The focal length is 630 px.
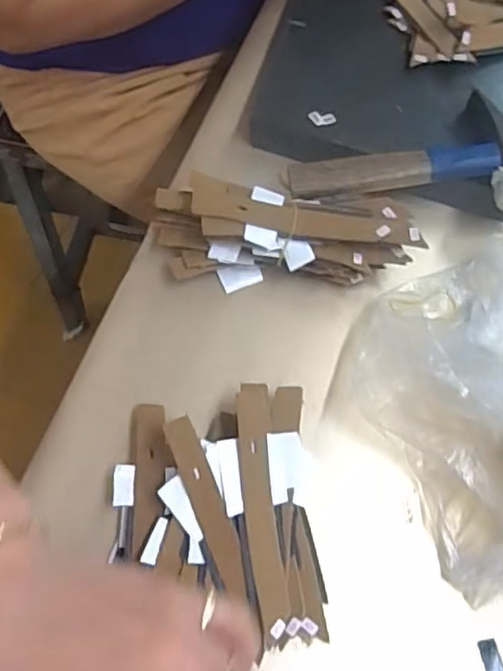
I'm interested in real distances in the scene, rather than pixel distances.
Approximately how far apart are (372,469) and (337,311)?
0.330 ft

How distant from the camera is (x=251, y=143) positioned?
1.468 ft

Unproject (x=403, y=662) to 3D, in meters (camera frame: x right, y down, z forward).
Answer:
(0.079, 0.170, 0.328)

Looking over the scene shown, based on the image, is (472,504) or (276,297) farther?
(276,297)

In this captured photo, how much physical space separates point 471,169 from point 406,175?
0.043m

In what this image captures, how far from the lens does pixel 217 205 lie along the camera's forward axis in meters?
0.375

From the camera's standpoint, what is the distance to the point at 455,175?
0.414 meters

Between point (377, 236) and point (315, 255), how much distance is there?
0.040 metres

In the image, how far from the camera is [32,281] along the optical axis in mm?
1175

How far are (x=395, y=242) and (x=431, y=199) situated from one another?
0.253ft

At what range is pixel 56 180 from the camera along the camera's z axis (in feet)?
2.449

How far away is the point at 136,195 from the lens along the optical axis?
24.54 inches

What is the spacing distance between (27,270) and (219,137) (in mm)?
831

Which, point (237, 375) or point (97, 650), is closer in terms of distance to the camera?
point (97, 650)

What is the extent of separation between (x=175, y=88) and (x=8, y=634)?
18.91 inches

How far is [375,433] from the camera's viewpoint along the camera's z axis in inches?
14.54

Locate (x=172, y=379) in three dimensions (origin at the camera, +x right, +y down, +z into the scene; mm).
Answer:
(-47, 26, 378)

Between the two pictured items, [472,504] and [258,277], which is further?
[258,277]

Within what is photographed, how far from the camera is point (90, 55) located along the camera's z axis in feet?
1.829

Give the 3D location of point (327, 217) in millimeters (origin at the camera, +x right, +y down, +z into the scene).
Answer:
(47, -73, 386)

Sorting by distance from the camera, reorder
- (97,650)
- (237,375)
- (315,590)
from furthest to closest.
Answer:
(237,375) > (315,590) > (97,650)

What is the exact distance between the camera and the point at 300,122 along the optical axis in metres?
0.437

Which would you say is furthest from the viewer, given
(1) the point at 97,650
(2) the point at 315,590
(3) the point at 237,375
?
(3) the point at 237,375
